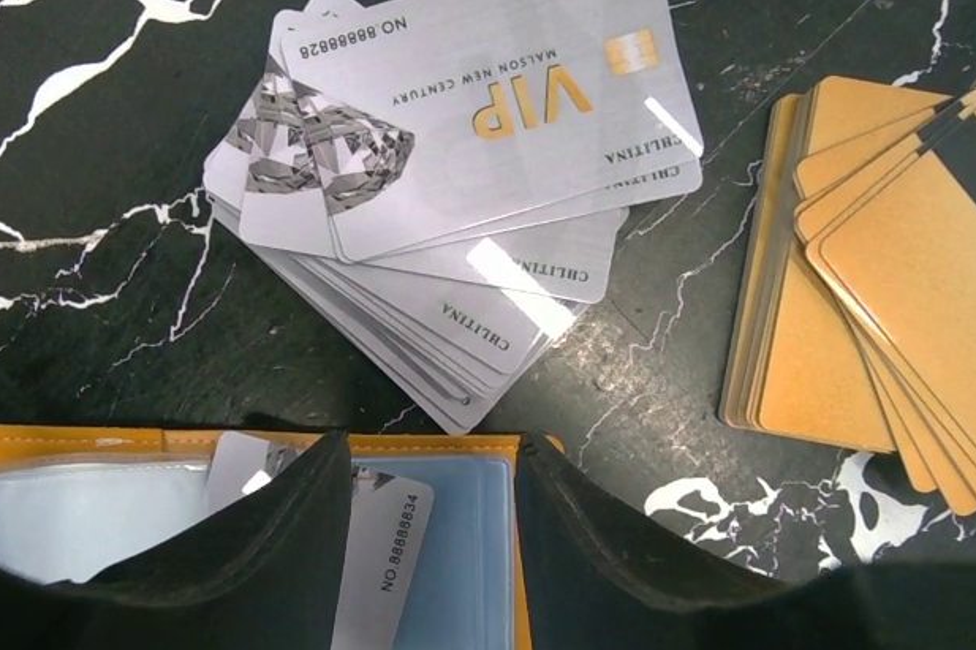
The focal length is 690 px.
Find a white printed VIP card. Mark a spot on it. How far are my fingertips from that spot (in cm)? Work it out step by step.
Where the fingertips would meet: at (430, 446), depth ≈ 14.9 cm
White printed VIP card: at (500, 81), depth ≈ 15.4 cm
Forward = object depth - fingertip depth = 15.4 - 14.9 = 0.5 cm
Right of the fingertips ≈ 1.6 cm
Down from the fingertips ≈ -8.2 cm
Straight-line distance = √(forward² + right² + down²) = √(0.5² + 1.6² + (-8.2)²) = 8.4 cm
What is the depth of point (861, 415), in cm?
16.5
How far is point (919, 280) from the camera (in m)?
0.157
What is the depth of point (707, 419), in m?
0.179
